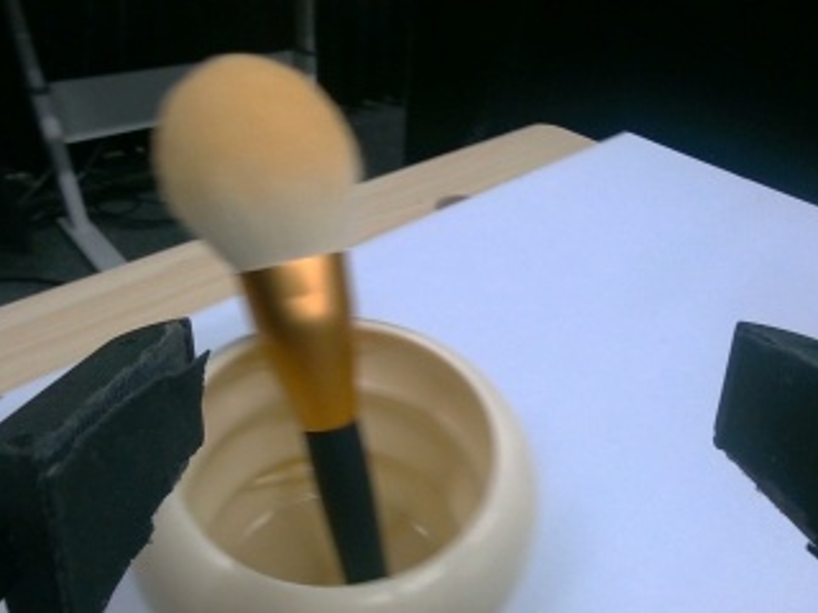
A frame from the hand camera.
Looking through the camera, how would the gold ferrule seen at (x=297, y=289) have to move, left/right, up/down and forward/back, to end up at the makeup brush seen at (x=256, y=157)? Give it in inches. left: 0.3 in, up: 1.2 in, back: 0.4 in
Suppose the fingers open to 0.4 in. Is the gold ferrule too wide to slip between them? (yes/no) yes
